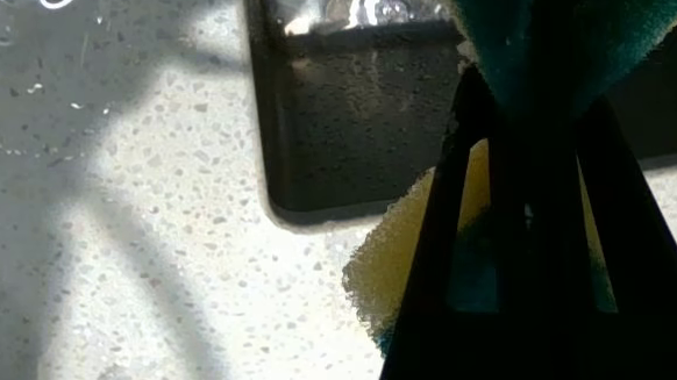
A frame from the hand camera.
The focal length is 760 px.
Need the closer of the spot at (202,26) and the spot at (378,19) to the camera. The spot at (202,26).
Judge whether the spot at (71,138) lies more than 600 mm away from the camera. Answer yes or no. No.
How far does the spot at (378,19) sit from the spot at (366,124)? 127 mm.
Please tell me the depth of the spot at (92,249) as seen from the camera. 317 mm.
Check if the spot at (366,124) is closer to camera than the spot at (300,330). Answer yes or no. No.
